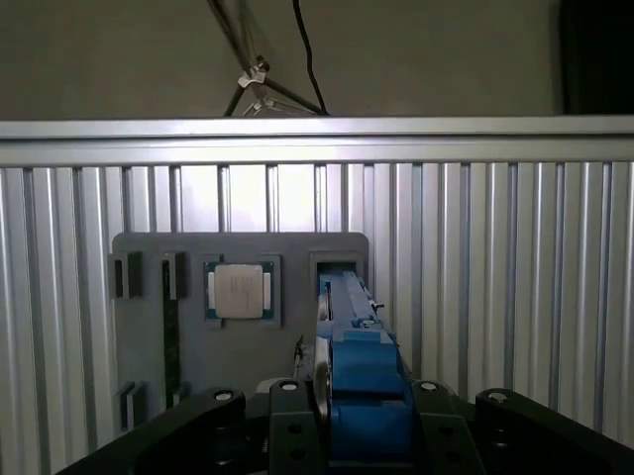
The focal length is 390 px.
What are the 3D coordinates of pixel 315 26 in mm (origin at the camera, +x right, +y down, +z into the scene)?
(-3, -607, 1089)

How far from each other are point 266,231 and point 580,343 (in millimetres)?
287

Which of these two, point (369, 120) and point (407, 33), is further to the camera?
point (407, 33)

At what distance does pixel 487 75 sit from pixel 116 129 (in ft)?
3.551

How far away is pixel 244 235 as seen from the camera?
1.039 ft

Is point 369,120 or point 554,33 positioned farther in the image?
point 554,33

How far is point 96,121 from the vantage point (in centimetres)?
31.7

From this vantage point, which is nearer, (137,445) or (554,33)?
(137,445)

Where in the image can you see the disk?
[349, 371]

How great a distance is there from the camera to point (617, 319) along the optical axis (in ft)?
1.100

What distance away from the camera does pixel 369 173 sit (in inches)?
12.99

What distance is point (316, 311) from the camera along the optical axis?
319 millimetres

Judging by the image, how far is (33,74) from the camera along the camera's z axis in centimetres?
111.3

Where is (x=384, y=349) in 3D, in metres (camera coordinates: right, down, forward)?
(0.021, 0.034, 0.123)

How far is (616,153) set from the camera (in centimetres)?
33.3

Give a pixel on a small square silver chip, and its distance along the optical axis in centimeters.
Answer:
(239, 289), 30.8 centimeters

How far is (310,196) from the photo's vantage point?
12.88 inches

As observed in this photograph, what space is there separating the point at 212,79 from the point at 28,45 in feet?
1.776

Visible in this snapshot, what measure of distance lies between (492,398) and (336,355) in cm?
4.7
